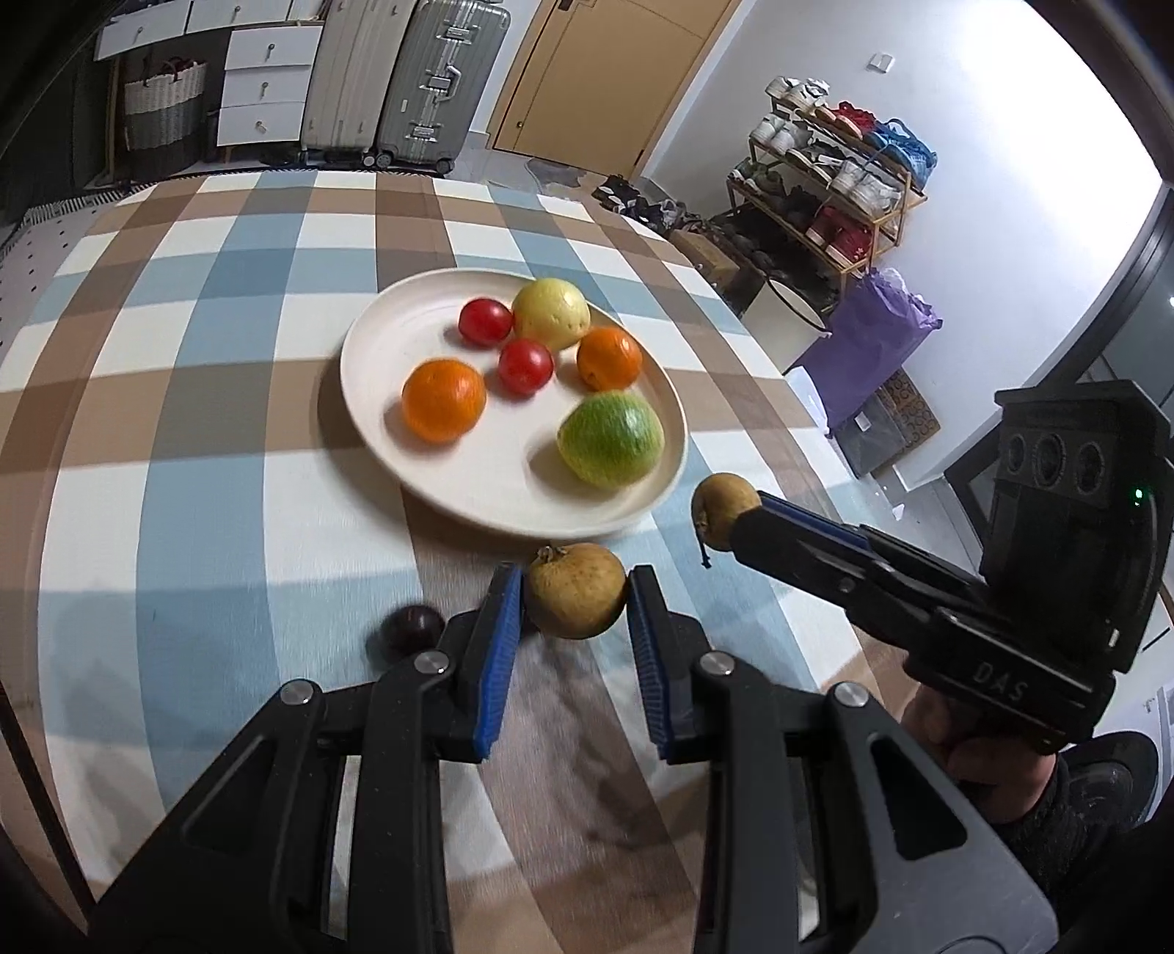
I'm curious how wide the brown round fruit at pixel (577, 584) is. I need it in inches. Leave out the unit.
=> 1.0
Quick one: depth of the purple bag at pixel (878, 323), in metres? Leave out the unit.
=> 1.070
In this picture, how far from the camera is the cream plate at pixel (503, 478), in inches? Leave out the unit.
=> 8.6
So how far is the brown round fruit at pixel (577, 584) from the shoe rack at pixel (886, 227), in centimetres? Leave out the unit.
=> 165.5
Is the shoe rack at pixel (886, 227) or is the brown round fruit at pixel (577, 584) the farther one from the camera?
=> shoe rack
